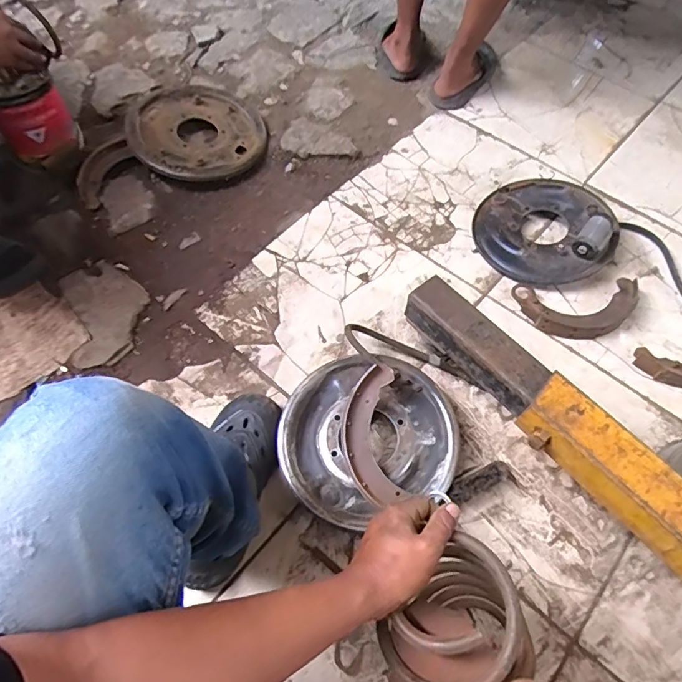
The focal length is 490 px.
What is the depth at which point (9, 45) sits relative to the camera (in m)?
0.778

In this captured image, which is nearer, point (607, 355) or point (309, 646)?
point (309, 646)

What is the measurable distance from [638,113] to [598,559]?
1.053m

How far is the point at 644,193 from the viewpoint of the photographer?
106.2 centimetres

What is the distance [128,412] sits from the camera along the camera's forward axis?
32.8cm

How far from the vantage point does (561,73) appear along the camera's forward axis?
1.271 metres

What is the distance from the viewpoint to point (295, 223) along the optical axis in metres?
1.022

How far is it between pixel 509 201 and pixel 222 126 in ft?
2.121

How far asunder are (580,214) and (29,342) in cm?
104.8

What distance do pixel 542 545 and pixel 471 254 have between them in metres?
0.548

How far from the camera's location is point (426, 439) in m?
0.747

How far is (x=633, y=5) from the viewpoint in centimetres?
140.8

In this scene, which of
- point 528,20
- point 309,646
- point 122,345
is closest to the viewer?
point 309,646

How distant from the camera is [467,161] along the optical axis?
1.107m

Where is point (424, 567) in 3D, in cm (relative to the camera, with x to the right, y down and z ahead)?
(7.2, 19.4, 41.5)

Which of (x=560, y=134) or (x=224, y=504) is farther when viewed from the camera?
(x=560, y=134)

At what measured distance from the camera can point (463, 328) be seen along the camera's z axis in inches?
27.93

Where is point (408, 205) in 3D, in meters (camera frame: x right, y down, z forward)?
(0.147, -0.295, 1.056)

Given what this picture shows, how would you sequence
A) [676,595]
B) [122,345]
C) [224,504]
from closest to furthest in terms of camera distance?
[224,504], [676,595], [122,345]

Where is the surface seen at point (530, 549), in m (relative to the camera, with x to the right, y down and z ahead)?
(0.278, 0.306, 0.713)

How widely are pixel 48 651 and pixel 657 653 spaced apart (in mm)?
741

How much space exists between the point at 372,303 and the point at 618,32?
1.149 m

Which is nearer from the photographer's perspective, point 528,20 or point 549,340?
point 549,340
